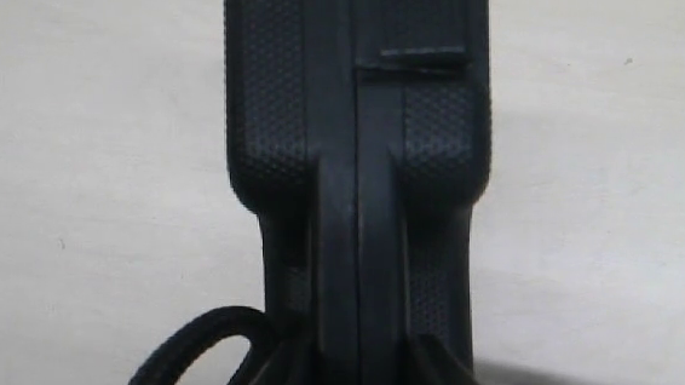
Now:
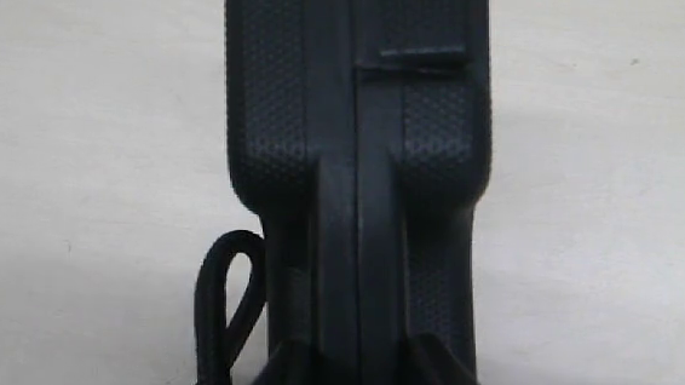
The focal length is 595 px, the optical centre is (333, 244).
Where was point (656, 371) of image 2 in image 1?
[650, 369]
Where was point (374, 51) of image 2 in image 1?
moved
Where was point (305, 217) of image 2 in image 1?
moved
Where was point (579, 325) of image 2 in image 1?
[573, 324]
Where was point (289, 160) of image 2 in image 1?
moved
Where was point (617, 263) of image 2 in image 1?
[611, 262]
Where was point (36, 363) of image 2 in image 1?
[29, 363]
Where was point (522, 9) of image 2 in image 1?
[516, 9]
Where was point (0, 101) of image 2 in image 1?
out of view
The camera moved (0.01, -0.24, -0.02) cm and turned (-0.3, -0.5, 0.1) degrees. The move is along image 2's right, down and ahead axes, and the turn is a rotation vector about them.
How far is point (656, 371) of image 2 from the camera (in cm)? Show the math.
Match in image 1: (650, 369)
Lens distortion: small
Corrected for the turn = (650, 369) rotated by (0.3, 0.5, -0.1) degrees = (657, 366)
Disparity in y = 366 - 371 = -5 px, too small to triangulate
Estimated depth ≈ 31.1 cm
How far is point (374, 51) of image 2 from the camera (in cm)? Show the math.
Match in image 1: it moved, so can't triangulate
Estimated depth ≈ 11.5 cm
